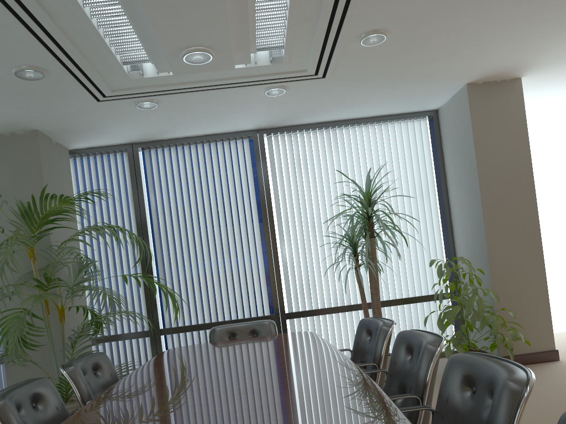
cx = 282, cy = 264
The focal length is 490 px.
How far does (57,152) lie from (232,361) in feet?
11.7

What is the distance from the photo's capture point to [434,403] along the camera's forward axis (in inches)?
167

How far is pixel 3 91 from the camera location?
13.0 ft

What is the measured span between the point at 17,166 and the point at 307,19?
3338mm

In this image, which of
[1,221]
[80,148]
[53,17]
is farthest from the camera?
[80,148]

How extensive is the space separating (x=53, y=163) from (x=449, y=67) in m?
4.19

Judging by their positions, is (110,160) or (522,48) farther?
(110,160)

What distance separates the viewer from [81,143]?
5632mm

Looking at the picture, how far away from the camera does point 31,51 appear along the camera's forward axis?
3.38 meters

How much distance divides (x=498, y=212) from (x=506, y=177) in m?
0.39

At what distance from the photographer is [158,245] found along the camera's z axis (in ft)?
19.5

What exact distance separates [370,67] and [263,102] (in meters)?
1.15

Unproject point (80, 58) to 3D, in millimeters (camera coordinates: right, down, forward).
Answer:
(-1466, -1493, 3536)

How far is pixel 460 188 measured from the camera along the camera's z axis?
563cm

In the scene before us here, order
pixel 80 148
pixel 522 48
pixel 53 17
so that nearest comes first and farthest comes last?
1. pixel 53 17
2. pixel 522 48
3. pixel 80 148

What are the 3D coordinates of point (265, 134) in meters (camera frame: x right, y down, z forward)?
(-0.21, -1.58, 5.97)

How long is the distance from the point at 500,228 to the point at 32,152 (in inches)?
194

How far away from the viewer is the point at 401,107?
574 cm

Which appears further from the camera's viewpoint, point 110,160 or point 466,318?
point 110,160

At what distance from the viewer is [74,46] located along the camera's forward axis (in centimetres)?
338

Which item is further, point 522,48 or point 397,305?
point 397,305

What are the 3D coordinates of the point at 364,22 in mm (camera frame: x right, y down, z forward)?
(595, -1760, 3556)

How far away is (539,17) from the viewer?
3.82 metres
